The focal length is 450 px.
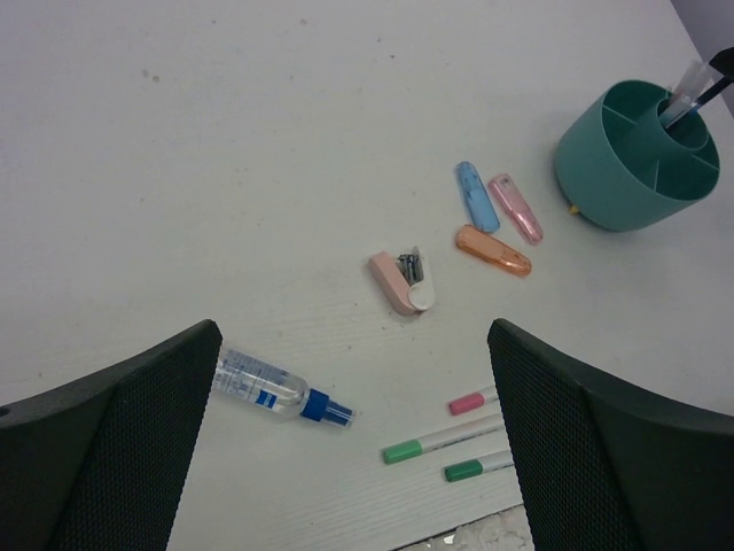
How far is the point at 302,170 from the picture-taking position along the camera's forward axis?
440 mm

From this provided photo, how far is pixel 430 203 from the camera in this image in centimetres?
46.6

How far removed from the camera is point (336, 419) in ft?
1.152

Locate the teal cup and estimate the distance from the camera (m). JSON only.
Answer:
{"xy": [619, 189], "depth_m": 0.444}

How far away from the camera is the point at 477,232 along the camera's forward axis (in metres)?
0.455

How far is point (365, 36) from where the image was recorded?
0.522m

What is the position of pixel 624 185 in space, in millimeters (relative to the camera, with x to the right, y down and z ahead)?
(247, -92, 438)

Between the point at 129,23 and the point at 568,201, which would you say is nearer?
the point at 129,23

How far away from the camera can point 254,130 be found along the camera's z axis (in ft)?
1.445

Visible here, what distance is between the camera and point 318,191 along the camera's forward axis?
43.6 centimetres

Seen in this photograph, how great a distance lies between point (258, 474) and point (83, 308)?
7.43 inches

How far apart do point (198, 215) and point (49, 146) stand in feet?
0.453

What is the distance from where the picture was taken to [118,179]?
1.275 feet

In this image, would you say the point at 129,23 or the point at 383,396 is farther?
the point at 129,23

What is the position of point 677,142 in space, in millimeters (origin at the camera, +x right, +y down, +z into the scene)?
(288, -129, 420)

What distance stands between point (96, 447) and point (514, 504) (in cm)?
38.3

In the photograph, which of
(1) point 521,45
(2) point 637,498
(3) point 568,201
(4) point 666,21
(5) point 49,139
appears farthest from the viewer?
(4) point 666,21

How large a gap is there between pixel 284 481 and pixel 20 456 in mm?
306
